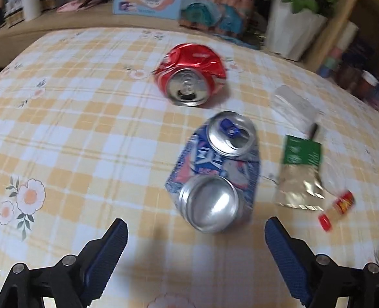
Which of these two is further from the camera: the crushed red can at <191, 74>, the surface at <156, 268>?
The crushed red can at <191, 74>.
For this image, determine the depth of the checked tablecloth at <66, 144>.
194 mm.
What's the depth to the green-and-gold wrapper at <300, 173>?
198 mm.
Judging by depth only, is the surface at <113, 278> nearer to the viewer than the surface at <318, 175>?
Yep.
